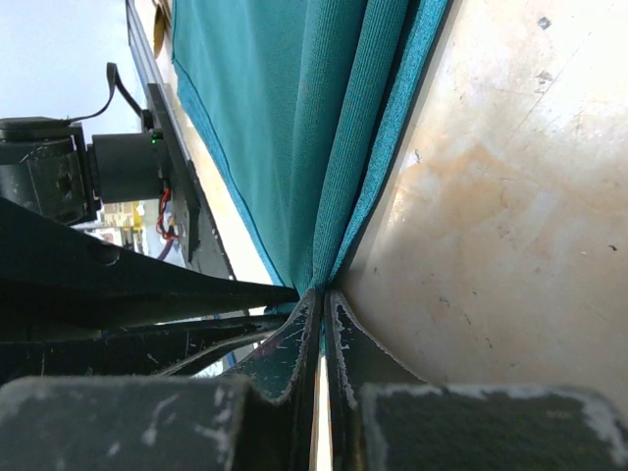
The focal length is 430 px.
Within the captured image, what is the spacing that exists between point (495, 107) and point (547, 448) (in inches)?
2.58

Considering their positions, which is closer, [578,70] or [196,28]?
[578,70]

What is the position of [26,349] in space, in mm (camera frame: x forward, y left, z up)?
(99, 65, -26)

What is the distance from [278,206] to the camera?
0.17 m

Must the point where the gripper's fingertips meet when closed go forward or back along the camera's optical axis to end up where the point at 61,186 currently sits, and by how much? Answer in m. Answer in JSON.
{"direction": "forward", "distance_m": 0.203}

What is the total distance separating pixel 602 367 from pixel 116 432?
72 mm

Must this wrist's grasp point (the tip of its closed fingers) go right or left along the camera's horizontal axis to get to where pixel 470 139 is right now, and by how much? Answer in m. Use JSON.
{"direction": "right", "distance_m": 0.028}

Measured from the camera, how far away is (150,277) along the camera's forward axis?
135 mm

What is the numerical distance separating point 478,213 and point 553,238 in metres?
0.02

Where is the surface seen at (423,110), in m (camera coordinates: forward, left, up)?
(0.096, -0.025, 0.029)

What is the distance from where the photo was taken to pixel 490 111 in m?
0.08

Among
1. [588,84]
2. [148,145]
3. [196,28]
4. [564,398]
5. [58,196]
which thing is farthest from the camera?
[148,145]

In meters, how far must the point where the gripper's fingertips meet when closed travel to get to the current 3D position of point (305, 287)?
0.01

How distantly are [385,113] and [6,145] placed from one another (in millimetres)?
334

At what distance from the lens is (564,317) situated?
2.81 inches

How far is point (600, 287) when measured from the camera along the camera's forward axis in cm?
6.5

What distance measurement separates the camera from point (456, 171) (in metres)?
0.09

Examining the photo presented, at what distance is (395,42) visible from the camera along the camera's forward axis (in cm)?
9.7

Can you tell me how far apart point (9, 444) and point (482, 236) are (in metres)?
0.08

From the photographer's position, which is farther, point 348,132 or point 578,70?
point 348,132

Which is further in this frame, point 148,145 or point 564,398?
point 148,145

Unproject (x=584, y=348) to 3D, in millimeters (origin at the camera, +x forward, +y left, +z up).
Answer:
(69, -46, -19)

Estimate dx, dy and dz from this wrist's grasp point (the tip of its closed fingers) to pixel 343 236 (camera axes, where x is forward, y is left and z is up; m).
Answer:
(-0.020, -0.005, 0.021)

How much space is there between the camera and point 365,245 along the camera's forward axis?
128mm

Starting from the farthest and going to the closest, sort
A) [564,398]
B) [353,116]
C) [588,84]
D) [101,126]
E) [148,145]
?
[101,126] > [148,145] > [353,116] > [588,84] > [564,398]

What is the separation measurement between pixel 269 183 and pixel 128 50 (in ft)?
1.84

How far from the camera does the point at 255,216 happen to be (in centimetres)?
20.8
